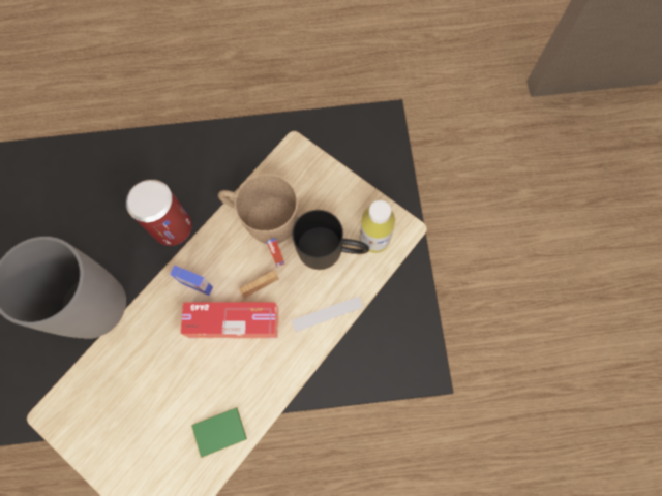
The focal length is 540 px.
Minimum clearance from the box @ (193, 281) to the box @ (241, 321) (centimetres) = 2.0 centimeters
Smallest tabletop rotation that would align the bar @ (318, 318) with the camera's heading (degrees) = 73°
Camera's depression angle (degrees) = 72°
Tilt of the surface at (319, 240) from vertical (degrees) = 90°
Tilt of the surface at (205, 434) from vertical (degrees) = 90°
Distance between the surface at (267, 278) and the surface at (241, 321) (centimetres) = 8.0 centimeters
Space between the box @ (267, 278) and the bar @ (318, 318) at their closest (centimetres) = 6.9 centimeters
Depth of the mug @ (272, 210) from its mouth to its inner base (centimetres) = 7.7 centimeters
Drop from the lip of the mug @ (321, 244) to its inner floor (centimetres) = 7.1 centimeters
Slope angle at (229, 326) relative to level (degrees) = 0°
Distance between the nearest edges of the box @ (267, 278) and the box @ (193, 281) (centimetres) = 4.7 centimeters
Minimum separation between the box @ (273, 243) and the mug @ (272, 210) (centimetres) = 0.7 centimeters
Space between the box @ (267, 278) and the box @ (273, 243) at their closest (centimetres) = 1.1 centimeters
